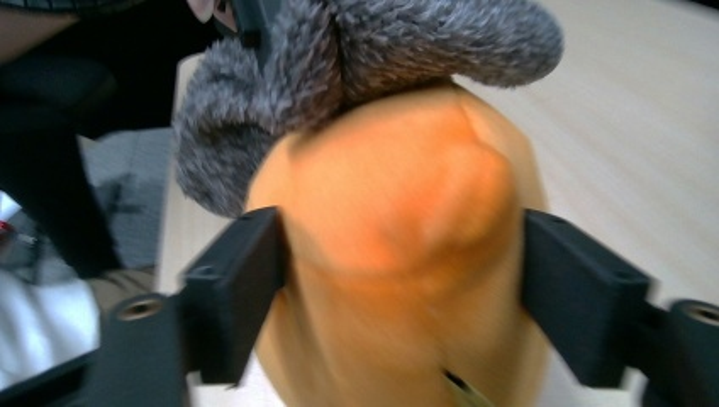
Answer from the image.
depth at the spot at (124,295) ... 31.0 cm
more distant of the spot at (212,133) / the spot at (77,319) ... The spot at (77,319)
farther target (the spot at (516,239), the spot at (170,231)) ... The spot at (170,231)
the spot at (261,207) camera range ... 9.3 cm
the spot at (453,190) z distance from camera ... 8.6 cm
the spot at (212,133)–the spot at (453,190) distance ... 9.3 cm
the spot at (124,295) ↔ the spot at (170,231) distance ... 10.1 cm
